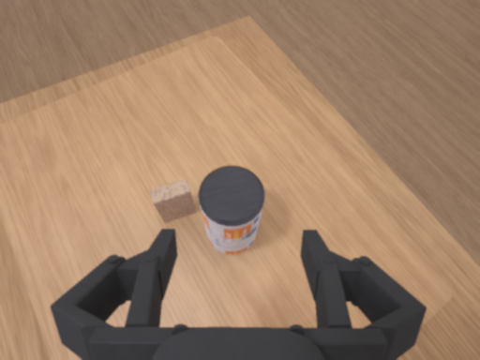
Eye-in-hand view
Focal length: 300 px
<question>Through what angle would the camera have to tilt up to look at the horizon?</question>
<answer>About 63 degrees.</answer>
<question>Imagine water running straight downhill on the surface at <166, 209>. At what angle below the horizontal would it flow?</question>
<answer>About 90 degrees.</answer>
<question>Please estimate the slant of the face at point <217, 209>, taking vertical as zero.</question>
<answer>About 90 degrees.</answer>
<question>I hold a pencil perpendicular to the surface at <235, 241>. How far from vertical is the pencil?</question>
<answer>About 90 degrees.</answer>
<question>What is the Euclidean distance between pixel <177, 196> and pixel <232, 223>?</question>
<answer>About 96 millimeters.</answer>
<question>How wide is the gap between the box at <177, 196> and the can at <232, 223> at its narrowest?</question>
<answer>About 21 millimeters.</answer>
